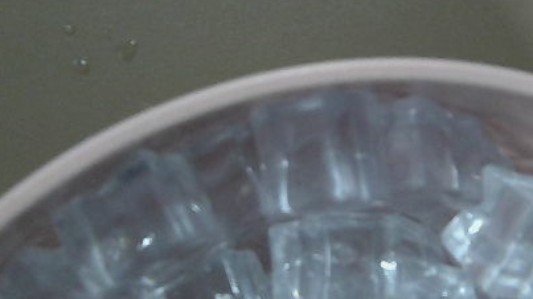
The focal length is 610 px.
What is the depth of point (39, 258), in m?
0.118
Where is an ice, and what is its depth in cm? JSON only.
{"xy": [336, 258], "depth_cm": 14.0}
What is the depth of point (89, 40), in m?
0.187
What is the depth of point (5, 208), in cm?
9.4
